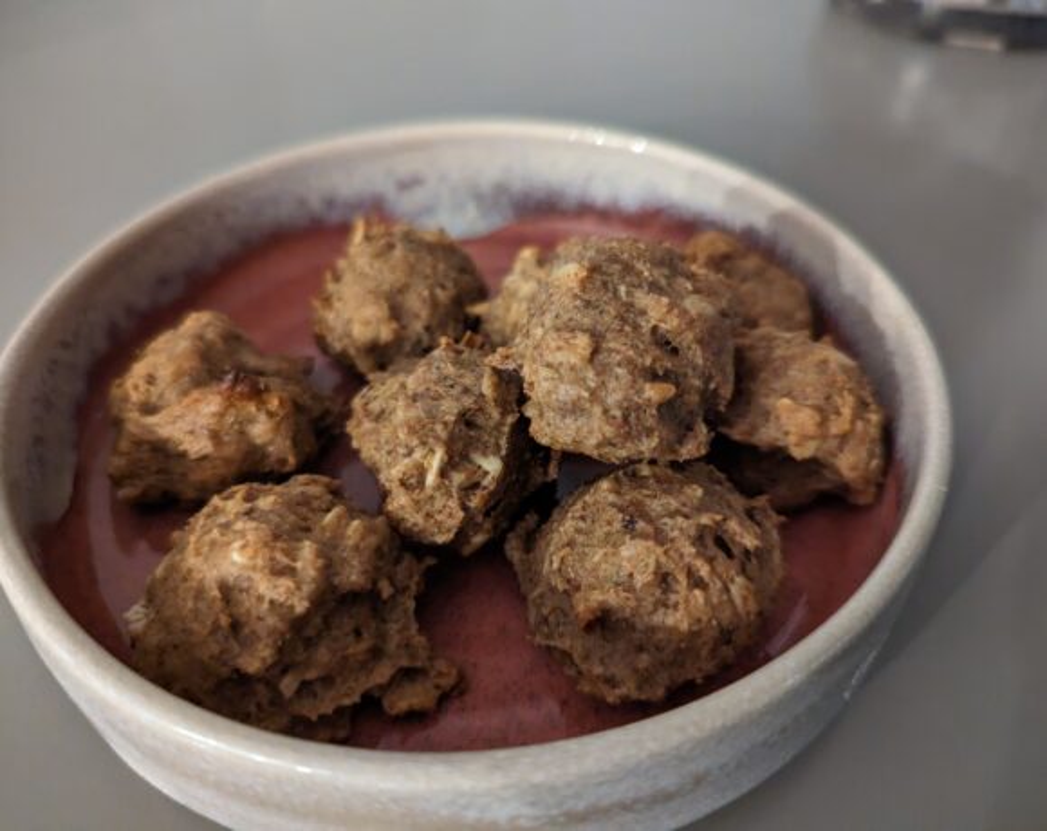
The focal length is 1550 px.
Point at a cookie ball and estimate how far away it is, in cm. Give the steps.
Position in the image: (286, 613)
Edges: (148, 588), (452, 667)
Size in pixels = sqrt((452 - 148)^2 + (667 - 588)^2) = 314 px
Real size: about 4.7 cm
Depth = focal length * real size / size in pixels = 1550 * 4.7 / 314 = 23.2 cm
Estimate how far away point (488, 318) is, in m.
0.27
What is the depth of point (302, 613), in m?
0.23
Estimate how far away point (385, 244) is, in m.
0.28
